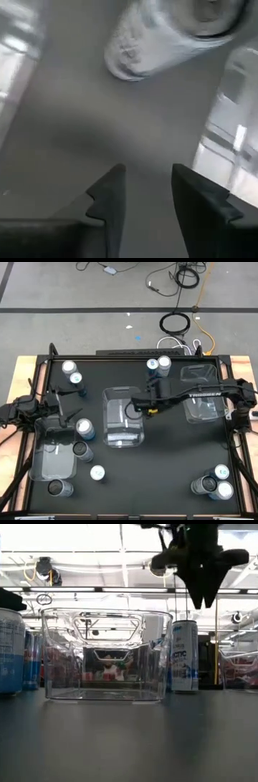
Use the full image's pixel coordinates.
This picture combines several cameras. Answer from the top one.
* **the silver-white can near (163,32) offset from the gripper tips along pointing direction:** 4.1 centimeters.
* **sideways and up-down fingertip shift to the silver-white can near (163,32):** Right 0.8 centimeters / up 6.1 centimeters.
